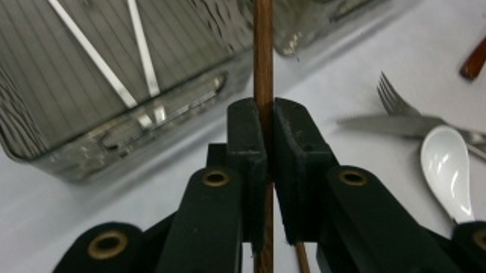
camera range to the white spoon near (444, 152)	255 mm
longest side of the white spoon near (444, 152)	65 mm
